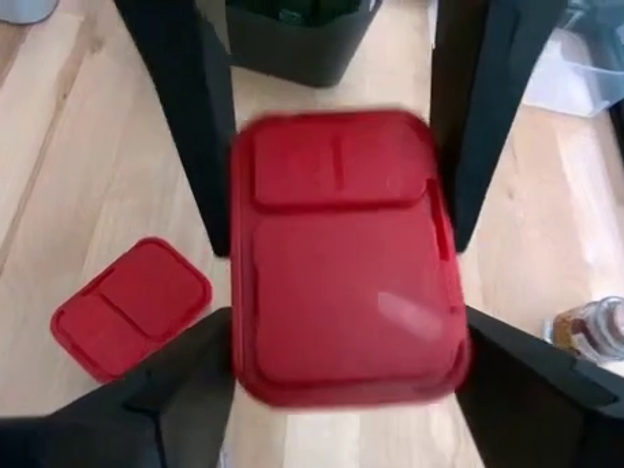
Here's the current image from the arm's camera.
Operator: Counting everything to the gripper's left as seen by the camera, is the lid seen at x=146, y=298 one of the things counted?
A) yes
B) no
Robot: A) yes
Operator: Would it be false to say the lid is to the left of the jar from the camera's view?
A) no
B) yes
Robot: A) no
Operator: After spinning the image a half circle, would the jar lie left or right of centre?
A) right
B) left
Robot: B) left
